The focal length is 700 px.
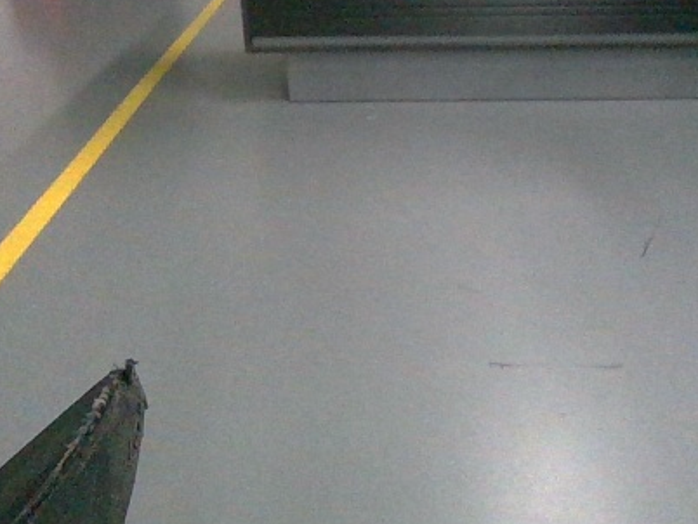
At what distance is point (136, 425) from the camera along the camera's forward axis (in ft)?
0.33

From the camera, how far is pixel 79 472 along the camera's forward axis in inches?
3.21

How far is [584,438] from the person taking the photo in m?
0.81

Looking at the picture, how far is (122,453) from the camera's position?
3.66 inches

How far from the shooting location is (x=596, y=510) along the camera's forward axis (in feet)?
2.41

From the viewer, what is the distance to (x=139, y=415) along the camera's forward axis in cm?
10.2
